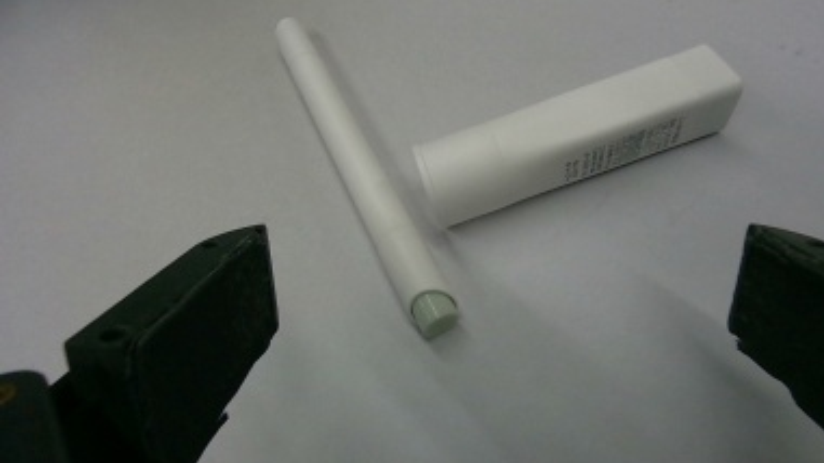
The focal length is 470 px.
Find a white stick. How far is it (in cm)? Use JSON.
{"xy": [412, 271], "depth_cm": 12.1}
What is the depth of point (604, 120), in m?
0.123
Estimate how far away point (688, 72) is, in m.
0.126
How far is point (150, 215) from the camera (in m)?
0.163
